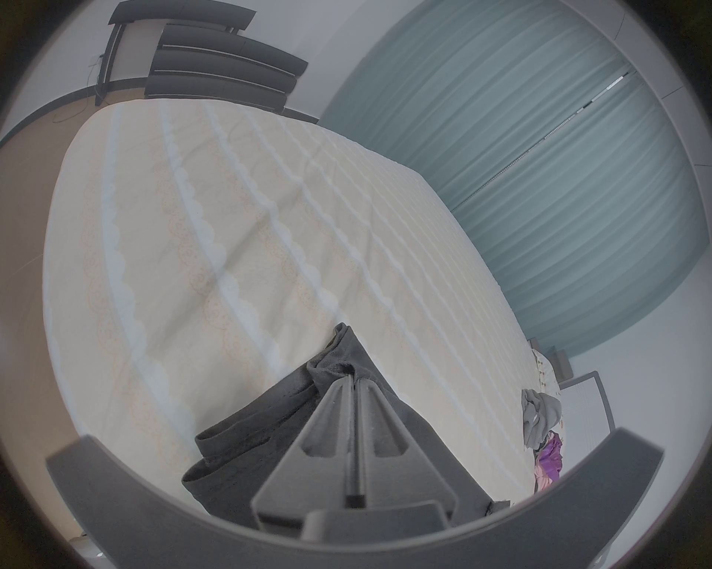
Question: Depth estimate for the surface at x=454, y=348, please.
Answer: Looking through the camera, the surface at x=454, y=348 is about 0.307 m away.

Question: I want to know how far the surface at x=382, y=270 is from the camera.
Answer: The surface at x=382, y=270 appears at a camera distance of 0.277 m.

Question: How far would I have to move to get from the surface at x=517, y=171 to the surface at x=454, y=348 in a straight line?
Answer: The vector from the surface at x=517, y=171 to the surface at x=454, y=348 has a length of 1.438 m.

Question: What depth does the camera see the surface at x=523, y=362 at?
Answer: In this image, the depth of the surface at x=523, y=362 is roughly 0.670 m.

